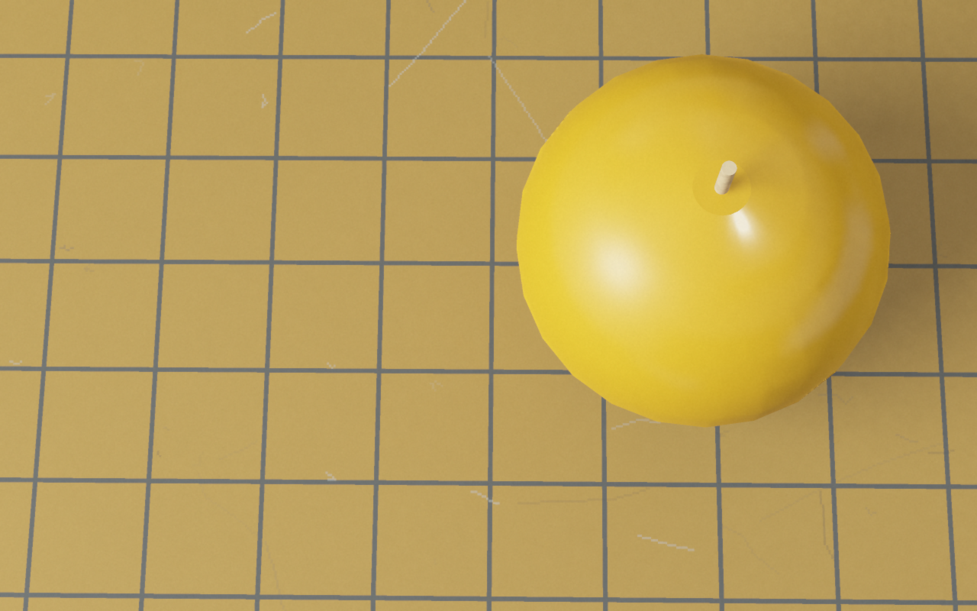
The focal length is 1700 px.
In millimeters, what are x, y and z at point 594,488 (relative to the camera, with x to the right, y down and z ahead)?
(21, 37, 342)

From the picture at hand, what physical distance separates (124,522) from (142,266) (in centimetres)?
5.3

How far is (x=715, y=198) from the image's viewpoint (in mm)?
290

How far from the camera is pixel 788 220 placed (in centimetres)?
29.0

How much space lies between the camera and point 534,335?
35.0 cm

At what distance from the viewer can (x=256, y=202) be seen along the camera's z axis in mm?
358

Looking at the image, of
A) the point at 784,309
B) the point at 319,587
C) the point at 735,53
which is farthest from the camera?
the point at 735,53

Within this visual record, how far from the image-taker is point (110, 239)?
0.356 meters

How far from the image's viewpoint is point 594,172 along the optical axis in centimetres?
29.7

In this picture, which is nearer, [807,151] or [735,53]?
[807,151]

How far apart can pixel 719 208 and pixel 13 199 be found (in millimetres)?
156

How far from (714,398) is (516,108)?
3.61 inches

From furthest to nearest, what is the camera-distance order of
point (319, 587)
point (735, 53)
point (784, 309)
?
point (735, 53)
point (319, 587)
point (784, 309)

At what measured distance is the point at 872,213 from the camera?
30.1 centimetres

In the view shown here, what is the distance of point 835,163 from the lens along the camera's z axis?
0.297 m

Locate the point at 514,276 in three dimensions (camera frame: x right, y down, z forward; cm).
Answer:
(0.5, -0.6, 35.3)

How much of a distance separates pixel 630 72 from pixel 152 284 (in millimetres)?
111

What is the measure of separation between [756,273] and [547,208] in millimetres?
40

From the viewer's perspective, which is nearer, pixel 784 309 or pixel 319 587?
pixel 784 309

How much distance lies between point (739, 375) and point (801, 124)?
1.78 inches

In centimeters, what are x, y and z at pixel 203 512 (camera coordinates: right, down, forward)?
(-5.7, 4.2, 34.2)

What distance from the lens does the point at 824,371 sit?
30.7 centimetres
